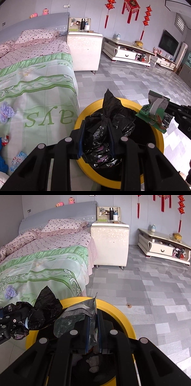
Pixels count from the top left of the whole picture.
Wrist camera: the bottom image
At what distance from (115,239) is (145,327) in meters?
0.988

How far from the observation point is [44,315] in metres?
0.150

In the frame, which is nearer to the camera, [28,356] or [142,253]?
[28,356]

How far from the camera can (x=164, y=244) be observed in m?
1.400

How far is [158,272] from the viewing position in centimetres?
126.3

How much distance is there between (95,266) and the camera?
137.0 cm

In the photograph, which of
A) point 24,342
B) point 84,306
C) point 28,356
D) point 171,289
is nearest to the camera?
point 28,356

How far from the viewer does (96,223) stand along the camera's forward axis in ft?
3.179

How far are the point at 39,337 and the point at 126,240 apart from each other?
121.4 cm

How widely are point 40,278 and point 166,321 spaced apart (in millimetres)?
1029

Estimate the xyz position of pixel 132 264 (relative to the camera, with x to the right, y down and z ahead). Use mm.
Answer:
(578, -395, 1414)

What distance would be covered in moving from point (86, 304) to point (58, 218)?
83.88 inches

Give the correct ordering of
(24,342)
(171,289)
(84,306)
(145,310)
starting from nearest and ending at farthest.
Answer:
(84,306), (24,342), (145,310), (171,289)

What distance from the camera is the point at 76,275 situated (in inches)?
19.75

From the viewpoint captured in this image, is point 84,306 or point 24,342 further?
point 24,342

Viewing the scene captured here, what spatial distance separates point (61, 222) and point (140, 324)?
6.226 ft

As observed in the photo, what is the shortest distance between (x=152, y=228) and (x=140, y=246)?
55.6 centimetres

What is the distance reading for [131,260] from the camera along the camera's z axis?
1524 mm

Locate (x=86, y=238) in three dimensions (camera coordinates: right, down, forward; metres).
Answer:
(-0.097, -0.551, 0.933)

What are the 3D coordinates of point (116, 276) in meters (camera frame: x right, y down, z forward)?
(0.260, -0.171, 1.199)

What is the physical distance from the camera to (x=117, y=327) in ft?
0.826

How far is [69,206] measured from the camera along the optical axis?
56.60 inches

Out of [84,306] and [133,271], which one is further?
[133,271]
